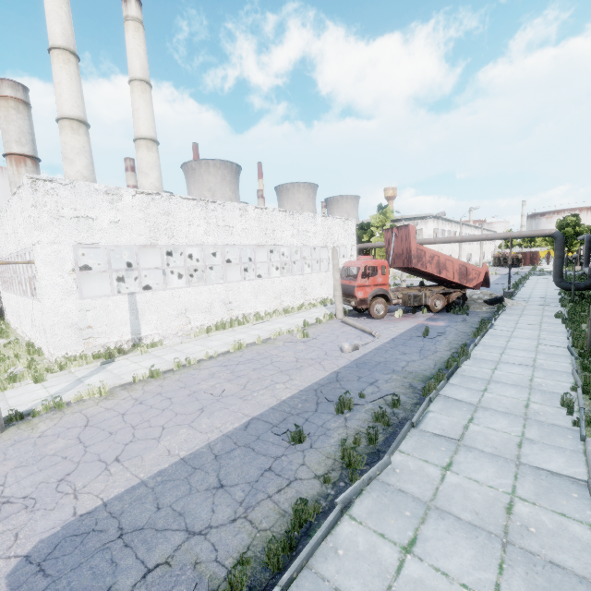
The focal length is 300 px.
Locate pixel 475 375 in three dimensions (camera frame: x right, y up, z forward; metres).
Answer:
(5.90, -2.62, 9.70)

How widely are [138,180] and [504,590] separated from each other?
4030cm

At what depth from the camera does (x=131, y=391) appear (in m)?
9.81

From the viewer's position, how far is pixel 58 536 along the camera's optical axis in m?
4.58

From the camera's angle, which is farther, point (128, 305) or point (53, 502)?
point (128, 305)

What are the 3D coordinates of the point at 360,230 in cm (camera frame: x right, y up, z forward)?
(790, 790, 3584)

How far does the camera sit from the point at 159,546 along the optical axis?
171 inches

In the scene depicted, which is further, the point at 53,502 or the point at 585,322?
the point at 585,322

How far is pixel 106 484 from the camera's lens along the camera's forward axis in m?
5.63

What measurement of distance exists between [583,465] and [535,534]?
219 cm

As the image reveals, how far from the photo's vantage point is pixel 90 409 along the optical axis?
866 cm

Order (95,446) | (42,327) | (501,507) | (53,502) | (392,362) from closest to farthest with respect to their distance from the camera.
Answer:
(501,507) < (53,502) < (95,446) < (392,362) < (42,327)

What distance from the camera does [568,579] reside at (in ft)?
11.9

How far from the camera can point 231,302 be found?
19.8 m

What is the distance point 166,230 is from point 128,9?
33144mm

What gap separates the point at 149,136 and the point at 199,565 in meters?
39.6

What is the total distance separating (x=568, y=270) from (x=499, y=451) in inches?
2231

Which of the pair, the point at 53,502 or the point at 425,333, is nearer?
the point at 53,502

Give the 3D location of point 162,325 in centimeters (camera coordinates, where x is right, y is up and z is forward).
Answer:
(-736, -166, 1630)

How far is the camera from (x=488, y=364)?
1058 centimetres

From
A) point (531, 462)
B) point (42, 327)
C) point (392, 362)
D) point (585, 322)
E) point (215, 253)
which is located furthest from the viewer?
point (215, 253)

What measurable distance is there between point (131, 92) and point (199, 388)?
124 feet

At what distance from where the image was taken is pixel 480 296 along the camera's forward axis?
2141cm
